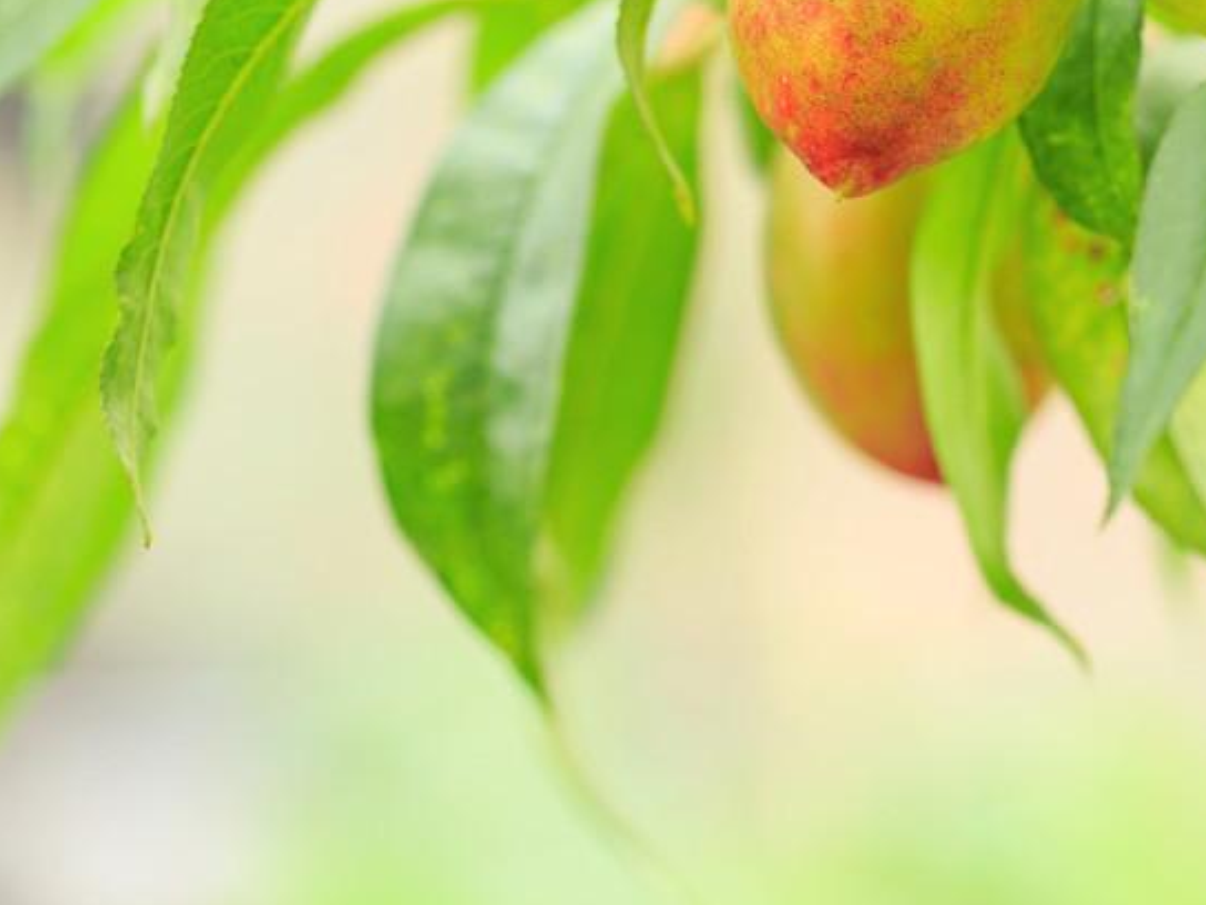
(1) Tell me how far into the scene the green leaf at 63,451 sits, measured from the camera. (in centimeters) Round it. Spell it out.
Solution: Sixty-one centimetres.
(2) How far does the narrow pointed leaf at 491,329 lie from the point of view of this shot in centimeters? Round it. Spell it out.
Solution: Fifty-five centimetres.
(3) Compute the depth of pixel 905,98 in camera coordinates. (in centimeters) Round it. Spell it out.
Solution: Forty-four centimetres.
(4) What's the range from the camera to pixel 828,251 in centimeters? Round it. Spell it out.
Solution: Fifty-seven centimetres.
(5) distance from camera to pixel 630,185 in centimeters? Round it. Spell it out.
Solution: Sixty-one centimetres.
